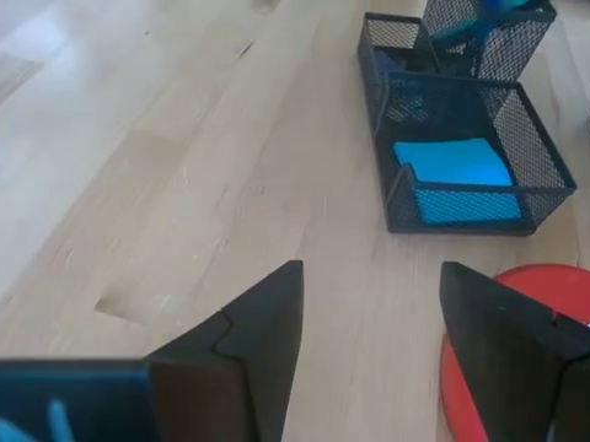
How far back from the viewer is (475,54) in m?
0.294

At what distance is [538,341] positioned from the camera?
61 millimetres

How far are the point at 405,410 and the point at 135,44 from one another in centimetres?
35.3

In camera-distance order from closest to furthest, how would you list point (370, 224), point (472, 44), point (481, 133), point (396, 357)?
1. point (396, 357)
2. point (370, 224)
3. point (472, 44)
4. point (481, 133)

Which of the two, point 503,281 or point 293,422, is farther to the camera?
point 503,281

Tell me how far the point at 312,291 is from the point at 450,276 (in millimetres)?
145

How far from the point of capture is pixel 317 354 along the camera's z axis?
0.215 meters

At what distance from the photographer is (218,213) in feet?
0.862

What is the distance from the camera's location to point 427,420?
0.651ft

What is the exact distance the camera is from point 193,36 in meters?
0.373

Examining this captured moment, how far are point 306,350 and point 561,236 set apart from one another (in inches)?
7.87

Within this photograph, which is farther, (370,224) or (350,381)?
(370,224)

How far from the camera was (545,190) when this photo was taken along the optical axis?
0.232 m

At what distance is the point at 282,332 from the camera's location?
0.275ft

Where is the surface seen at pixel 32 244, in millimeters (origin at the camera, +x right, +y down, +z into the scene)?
(-149, 14, 241)

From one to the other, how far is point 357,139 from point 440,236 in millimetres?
101

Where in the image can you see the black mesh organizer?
(546, 155)

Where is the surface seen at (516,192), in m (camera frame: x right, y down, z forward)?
(0.133, -0.017, 0.231)
